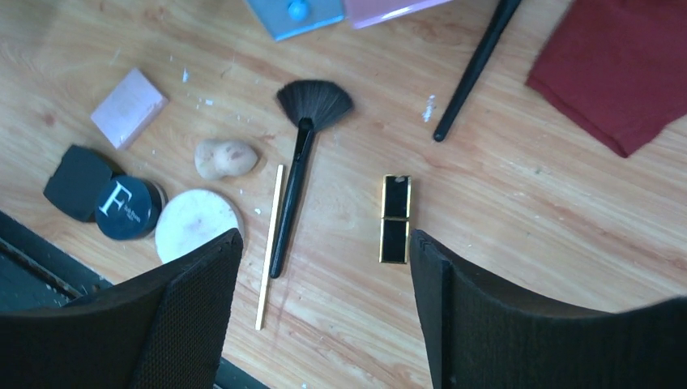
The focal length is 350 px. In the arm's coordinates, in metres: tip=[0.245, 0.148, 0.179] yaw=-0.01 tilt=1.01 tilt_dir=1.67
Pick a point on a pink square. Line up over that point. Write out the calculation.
Pink square: pixel (127, 111)
Spot straight below the gripper: (365, 239)
Error right in the image ≈ -0.246 m
Error up in the image ≈ 0.131 m
Image right, in the arm's axes = (cos(yaw), sin(yaw)) = (cos(-0.01), sin(-0.01)) = (1.000, -0.010)
Image up, in the arm's axes = (-sin(yaw), cos(yaw)) = (0.010, 1.000)
Move = error right * image right + error up * image up = -0.246 * (1.000, -0.010) + 0.131 * (0.010, 1.000) = (-0.245, 0.133) m
Target = tip + move = (0.245, 0.148) + (-0.245, 0.133) = (0.000, 0.281) m
Length of the move = sqrt((-0.245)^2 + 0.133^2) = 0.279 m
Lined up before moving (within 0.02 m)? 0.279 >= 0.02, so no
